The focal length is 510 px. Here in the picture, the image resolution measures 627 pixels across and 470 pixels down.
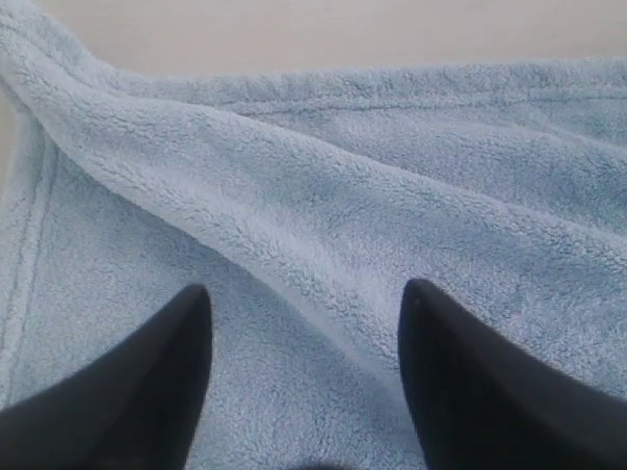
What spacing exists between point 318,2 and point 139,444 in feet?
0.816

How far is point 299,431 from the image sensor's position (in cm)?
20.3

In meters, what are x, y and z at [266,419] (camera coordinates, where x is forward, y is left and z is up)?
(0.204, 0.018, -0.071)

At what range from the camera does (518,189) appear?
227mm

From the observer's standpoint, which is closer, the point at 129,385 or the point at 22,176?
the point at 129,385

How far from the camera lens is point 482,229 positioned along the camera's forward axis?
0.714 feet

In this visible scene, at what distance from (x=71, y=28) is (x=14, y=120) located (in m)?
0.058

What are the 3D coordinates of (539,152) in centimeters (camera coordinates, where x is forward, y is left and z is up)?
(22.9, -10.0, 3.7)

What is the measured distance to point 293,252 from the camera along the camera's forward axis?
0.676 feet

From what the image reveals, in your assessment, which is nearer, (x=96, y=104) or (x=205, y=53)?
(x=96, y=104)

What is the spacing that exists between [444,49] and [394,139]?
0.204ft

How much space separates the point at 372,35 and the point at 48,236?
0.183m

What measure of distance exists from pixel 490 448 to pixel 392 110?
18.8 cm

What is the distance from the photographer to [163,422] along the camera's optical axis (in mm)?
83

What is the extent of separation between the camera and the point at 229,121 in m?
0.220

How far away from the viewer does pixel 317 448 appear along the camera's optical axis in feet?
0.659

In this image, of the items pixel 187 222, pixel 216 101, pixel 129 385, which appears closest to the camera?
pixel 129 385

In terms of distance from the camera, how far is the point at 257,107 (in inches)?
9.42

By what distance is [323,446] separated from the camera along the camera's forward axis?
0.659 ft

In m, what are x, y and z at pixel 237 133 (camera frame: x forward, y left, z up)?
(0.219, 0.033, 0.044)

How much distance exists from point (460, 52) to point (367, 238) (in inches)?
4.41

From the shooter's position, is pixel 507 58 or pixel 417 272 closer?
pixel 417 272

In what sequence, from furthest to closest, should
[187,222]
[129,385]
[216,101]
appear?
[216,101] → [187,222] → [129,385]
